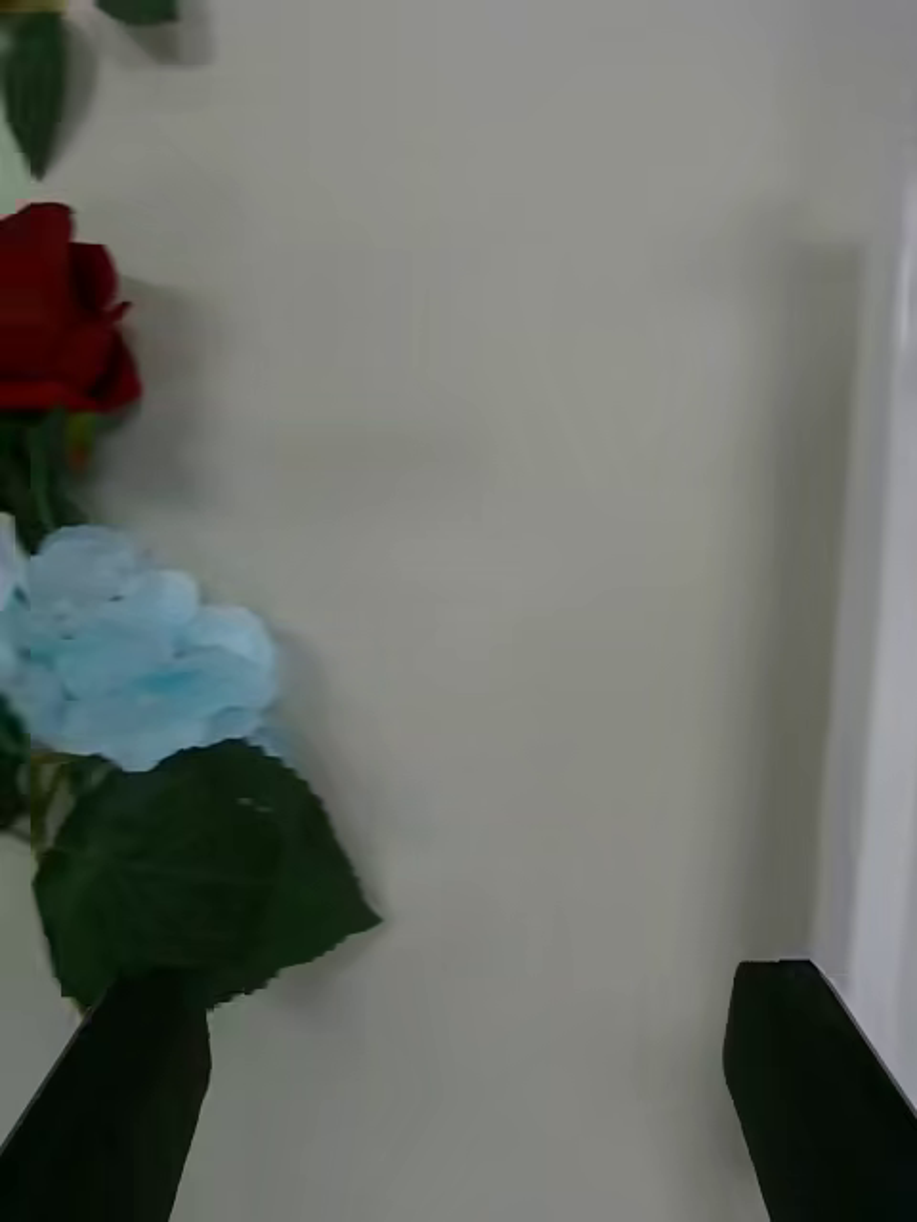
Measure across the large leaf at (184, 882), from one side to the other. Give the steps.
Physical size ≈ 7.7 cm
Edges: (130, 773), (239, 992)
Apparent size = √((239 − 130)² + (992 − 773)²) = 245 px
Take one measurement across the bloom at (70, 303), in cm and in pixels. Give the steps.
Physical size ≈ 6.6 cm
Edges: (70, 210), (70, 409)
Apparent size = 409 − 210 = 199 px
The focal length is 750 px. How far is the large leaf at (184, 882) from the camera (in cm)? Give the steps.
Distance from the camera = focal length × physical size ÷ apparent size = 750 × 7.7 ÷ 245 = 23.6 cm
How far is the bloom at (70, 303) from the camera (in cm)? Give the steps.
Distance from the camera = focal length × physical size ÷ apparent size = 750 × 6.6 ÷ 199 = 24.9 cm
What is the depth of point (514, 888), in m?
0.248
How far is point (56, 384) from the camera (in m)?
0.238
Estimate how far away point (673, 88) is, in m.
0.229
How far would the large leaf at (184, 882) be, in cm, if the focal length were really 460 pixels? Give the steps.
Distance from the camera = focal length × physical size ÷ apparent size = 460 × 7.7 ÷ 245 = 14.5 cm
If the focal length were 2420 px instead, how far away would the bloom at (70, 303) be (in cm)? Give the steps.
Distance from the camera = focal length × physical size ÷ apparent size = 2420 × 6.6 ÷ 199 = 80.3 cm
